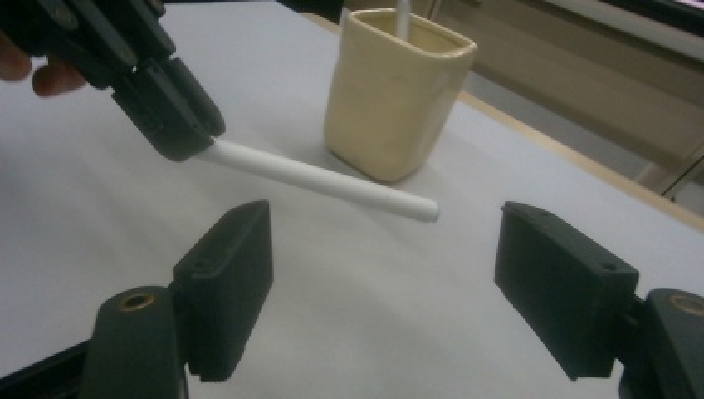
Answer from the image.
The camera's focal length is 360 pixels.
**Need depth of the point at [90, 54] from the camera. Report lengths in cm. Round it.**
13

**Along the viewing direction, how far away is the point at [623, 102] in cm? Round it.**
127

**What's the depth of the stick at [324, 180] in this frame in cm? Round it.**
18

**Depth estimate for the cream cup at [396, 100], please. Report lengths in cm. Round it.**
25

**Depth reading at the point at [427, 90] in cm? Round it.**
24

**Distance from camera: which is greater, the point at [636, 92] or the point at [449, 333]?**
point at [636, 92]

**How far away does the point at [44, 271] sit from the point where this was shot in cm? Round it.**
18

